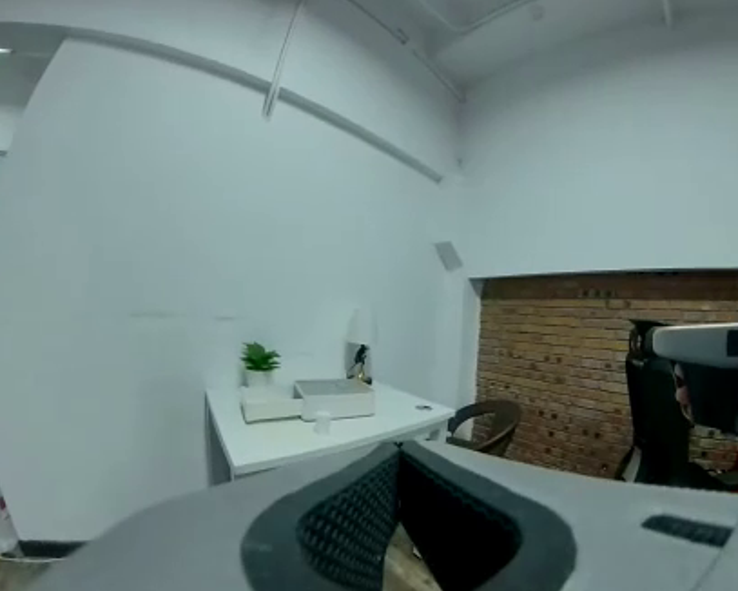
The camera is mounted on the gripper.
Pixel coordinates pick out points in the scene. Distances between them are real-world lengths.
The spot at (588, 280) and the spot at (303, 140): distance? Answer: about 1.75 m
Is the spot at (343, 238) further back in the scene than the spot at (445, 69)? Answer: no
Estimate the distance that separates the spot at (573, 363) and the spot at (169, 271). Answer: about 2.08 m
how far away is the spot at (588, 280) from the camera in this shot Answer: about 1.33 m
farther from camera: the spot at (169, 271) or the spot at (573, 363)? Answer: the spot at (573, 363)
